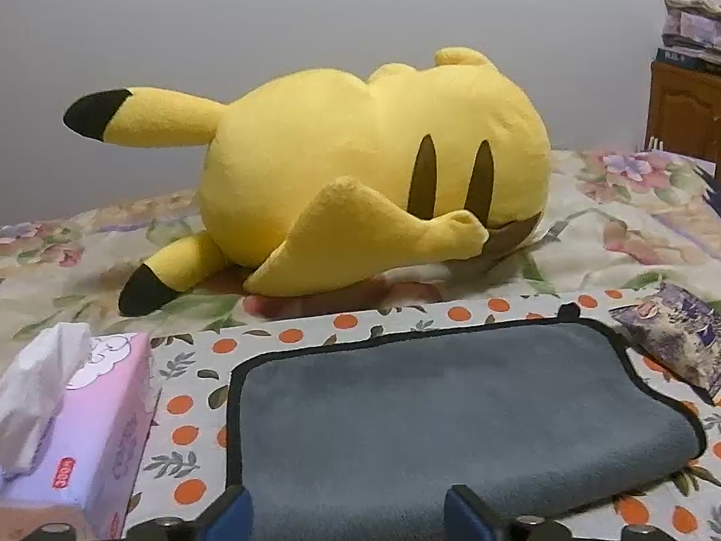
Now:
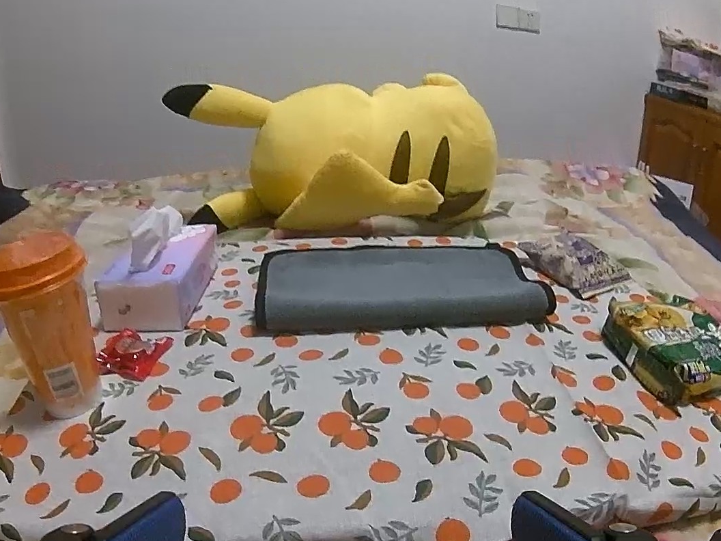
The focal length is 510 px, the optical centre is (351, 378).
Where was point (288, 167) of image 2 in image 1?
[257, 204]
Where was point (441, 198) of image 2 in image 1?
[485, 234]
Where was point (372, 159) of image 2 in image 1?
[383, 184]
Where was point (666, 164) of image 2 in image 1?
[682, 138]
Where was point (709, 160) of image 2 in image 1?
out of view
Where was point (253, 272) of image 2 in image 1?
[218, 403]
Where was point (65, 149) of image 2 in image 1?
[3, 175]
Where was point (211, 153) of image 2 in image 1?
[167, 161]
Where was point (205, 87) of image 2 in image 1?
[123, 94]
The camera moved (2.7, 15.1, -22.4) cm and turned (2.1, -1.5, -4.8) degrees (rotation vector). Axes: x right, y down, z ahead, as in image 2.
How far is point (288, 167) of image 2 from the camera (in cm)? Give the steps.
In image 1: (257, 204)
Lens distortion: too large to triangulate
Estimated depth ~ 68.4 cm
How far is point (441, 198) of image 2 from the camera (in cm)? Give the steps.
In image 1: (485, 234)
Lens distortion: too large to triangulate
Estimated depth ~ 70.8 cm
